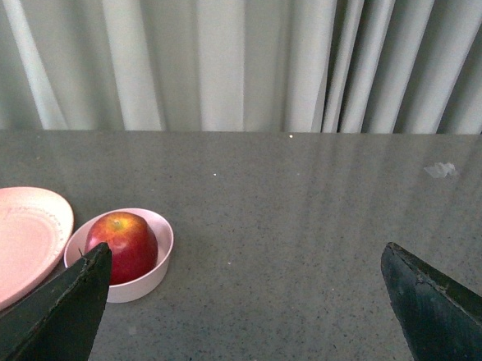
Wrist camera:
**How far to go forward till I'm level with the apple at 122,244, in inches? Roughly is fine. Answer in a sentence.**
Along where the gripper points, the separation between its tips and the apple at 122,244 is 7 inches.

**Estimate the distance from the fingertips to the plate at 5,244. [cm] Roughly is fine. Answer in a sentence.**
The plate at 5,244 lies roughly 44 centimetres from the fingertips.

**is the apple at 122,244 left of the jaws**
yes

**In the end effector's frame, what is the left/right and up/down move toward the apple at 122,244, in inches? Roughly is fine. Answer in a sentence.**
The sideways and vertical offset from the gripper's axis to the apple at 122,244 is 4 inches left and 6 inches down.

